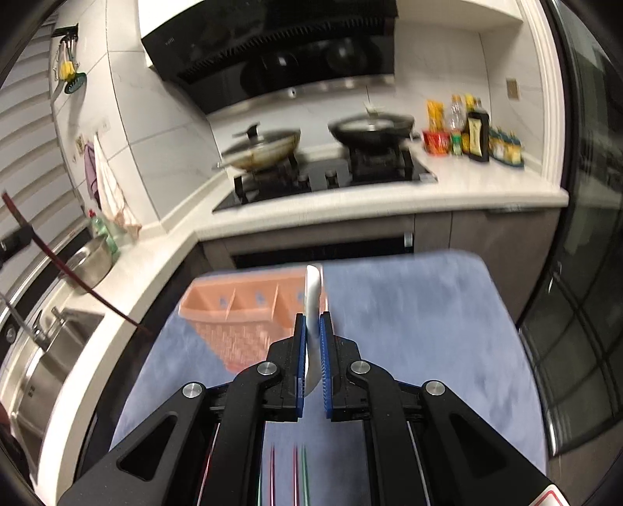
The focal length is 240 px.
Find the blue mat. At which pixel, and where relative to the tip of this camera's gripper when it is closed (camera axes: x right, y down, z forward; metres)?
(409,311), offset (0.159, 0.047, 0.246)

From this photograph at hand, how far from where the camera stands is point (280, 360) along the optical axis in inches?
3.48

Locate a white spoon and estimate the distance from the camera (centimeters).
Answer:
(314,300), 11.7 centimeters

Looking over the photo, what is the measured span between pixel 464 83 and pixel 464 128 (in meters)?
0.306

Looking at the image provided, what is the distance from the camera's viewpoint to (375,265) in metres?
0.485

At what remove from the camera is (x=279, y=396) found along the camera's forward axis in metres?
0.070

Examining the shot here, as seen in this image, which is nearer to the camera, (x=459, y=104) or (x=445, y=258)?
(x=445, y=258)

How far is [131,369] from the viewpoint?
414 mm

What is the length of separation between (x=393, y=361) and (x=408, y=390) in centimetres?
27.3

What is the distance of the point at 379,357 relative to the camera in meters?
0.324

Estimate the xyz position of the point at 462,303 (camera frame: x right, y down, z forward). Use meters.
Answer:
(0.258, 0.072, 0.357)

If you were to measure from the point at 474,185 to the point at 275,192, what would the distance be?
0.653 meters

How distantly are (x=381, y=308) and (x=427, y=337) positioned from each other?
97 mm

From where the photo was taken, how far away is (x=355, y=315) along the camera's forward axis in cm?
39.7

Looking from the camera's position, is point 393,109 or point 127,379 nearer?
point 127,379

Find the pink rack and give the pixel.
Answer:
[241,308]

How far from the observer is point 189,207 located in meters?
0.875

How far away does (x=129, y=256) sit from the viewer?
696 millimetres

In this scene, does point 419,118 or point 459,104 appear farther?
point 419,118

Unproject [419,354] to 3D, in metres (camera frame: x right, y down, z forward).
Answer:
(0.156, 0.135, 0.311)
